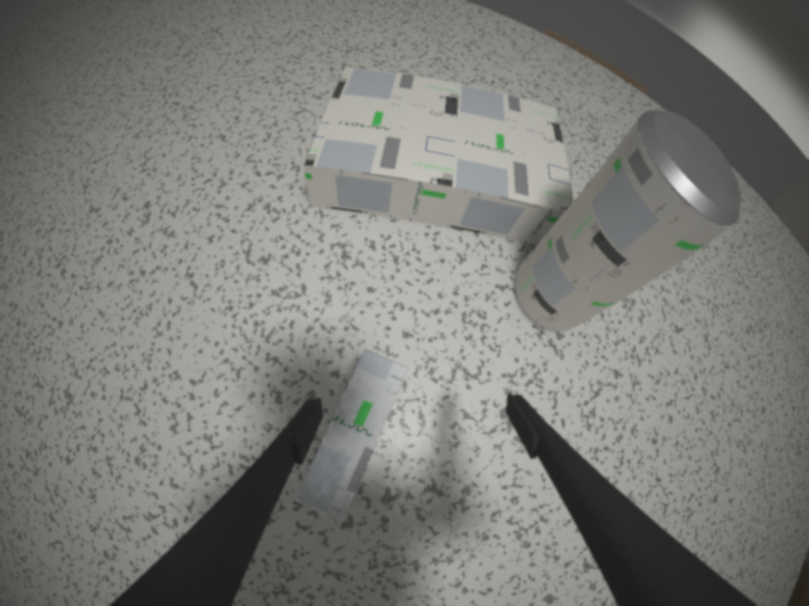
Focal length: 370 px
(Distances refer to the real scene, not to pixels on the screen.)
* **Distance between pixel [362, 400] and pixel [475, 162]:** 14 cm
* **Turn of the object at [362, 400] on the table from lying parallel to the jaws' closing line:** 66 degrees
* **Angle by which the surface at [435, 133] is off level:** 0 degrees
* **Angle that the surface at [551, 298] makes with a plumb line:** 0 degrees
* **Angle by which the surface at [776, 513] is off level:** 0 degrees
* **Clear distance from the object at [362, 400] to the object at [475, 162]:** 9 cm
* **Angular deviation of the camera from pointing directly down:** 21 degrees
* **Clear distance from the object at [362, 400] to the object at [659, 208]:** 8 cm
